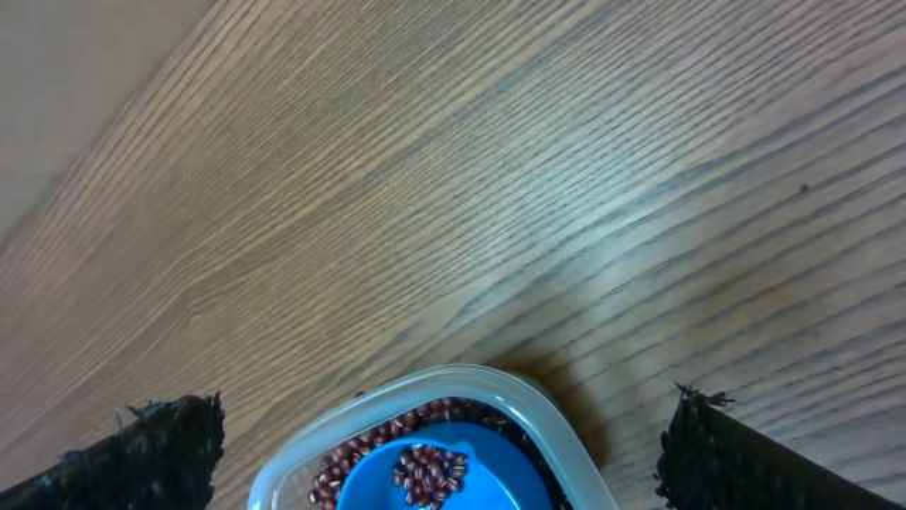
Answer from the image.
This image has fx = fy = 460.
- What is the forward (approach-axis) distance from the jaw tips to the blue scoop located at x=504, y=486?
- Approx. 4 cm
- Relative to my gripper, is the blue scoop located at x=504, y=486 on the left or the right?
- Right
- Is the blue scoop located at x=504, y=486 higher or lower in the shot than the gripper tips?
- Lower
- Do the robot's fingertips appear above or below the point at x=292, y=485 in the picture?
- Above
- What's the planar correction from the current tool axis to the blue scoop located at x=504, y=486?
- Right: 2 cm, down: 8 cm
